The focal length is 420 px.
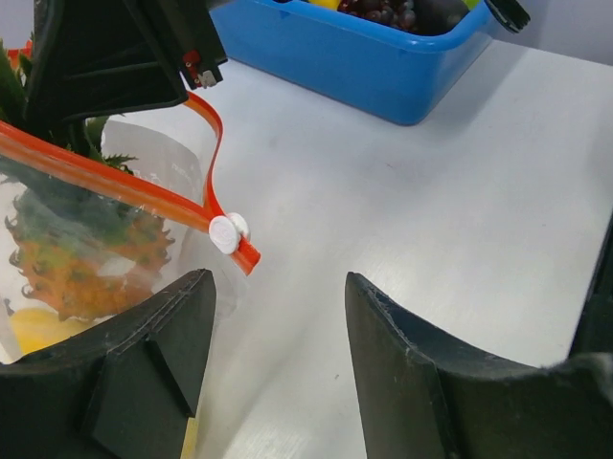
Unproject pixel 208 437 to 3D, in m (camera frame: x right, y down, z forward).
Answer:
(-0.074, 0.157, 0.308)

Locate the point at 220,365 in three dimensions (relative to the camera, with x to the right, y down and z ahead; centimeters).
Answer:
(-7.1, 11.3, 34.0)

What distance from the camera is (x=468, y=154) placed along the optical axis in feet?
1.54

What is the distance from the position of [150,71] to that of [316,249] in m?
0.25

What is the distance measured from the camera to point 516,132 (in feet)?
1.60

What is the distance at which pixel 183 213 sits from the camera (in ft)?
0.58

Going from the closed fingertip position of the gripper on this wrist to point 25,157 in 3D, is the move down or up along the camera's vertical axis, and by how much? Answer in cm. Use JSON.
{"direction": "up", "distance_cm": 4.7}

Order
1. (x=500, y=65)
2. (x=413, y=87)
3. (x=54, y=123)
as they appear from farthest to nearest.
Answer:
1. (x=500, y=65)
2. (x=413, y=87)
3. (x=54, y=123)

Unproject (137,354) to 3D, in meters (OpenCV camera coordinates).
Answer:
(-0.033, 0.025, 0.080)

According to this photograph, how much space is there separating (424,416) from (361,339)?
5.1cm

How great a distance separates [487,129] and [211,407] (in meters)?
0.42

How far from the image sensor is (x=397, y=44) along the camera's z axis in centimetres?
39.3

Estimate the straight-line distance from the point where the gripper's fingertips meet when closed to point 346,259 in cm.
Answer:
25.2

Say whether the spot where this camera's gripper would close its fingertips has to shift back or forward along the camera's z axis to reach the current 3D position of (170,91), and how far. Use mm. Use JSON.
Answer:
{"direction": "forward", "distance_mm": 42}

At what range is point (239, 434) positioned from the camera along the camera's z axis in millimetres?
308

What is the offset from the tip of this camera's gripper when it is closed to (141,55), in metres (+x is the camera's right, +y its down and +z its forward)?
(-0.061, -0.094, 0.029)

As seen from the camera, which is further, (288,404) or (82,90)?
(288,404)

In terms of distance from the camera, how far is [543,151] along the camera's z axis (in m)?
0.47

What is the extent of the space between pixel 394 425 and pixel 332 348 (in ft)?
0.90

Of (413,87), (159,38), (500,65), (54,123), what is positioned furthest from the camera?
(500,65)

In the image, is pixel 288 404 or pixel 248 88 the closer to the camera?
pixel 288 404

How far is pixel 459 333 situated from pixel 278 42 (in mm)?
388

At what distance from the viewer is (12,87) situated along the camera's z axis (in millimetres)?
189

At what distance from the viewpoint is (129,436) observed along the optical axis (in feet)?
0.25

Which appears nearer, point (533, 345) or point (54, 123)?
point (54, 123)

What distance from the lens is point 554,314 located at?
35.4 cm

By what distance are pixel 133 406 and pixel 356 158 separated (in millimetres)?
423
